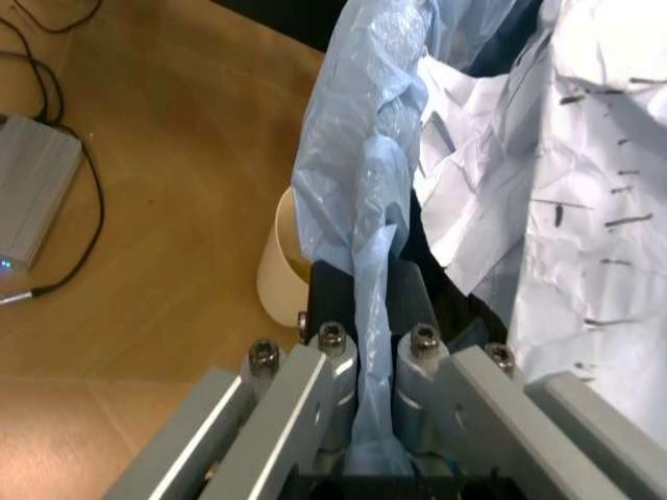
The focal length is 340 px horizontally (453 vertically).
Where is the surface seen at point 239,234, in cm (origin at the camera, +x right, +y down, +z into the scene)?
(-25.9, -3.7, 95.4)

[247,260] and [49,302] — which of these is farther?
[247,260]

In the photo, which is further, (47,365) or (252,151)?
(252,151)

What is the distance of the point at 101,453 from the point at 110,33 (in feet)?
2.817

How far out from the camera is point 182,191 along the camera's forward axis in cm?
92.1

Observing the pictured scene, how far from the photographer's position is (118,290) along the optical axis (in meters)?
0.770

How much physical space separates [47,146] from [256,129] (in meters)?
0.544

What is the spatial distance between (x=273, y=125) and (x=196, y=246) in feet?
1.425

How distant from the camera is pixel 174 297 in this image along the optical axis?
82.1cm

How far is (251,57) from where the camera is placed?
1.207 meters

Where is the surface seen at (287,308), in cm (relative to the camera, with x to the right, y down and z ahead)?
(-10.7, 10.3, 82.8)

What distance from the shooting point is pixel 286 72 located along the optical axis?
126.0cm

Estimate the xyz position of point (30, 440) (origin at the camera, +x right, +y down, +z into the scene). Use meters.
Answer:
(-0.559, 0.262, 0.626)

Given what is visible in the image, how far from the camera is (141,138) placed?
3.005 ft

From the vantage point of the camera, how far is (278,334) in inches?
35.22

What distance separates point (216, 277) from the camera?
884mm

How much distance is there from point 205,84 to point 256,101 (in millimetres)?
165

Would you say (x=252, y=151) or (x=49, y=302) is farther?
(x=252, y=151)

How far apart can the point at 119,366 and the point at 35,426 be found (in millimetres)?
149

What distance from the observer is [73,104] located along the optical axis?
0.861 metres

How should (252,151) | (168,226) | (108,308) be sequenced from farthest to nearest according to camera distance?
(252,151), (168,226), (108,308)

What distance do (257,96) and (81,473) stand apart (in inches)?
35.90

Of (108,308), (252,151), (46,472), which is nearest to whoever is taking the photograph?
(46,472)
